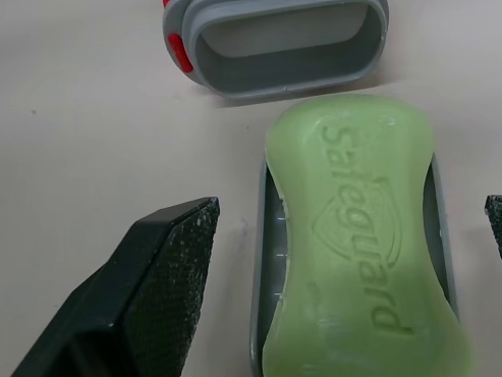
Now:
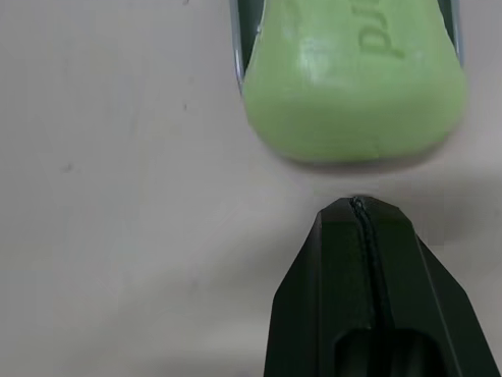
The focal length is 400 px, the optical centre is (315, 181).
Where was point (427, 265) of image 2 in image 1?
on the gripper
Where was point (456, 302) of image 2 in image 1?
on the gripper
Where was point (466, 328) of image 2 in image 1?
on the gripper
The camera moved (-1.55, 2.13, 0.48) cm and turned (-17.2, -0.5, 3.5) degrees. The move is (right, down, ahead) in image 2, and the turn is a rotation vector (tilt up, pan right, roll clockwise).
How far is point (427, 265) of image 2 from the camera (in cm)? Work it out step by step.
Match in image 1: it moves with the camera, so can't triangulate
Estimated depth ≈ 7.0 cm
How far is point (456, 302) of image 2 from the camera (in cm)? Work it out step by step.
Match in image 1: it moves with the camera, so can't triangulate
Estimated depth ≈ 6.5 cm
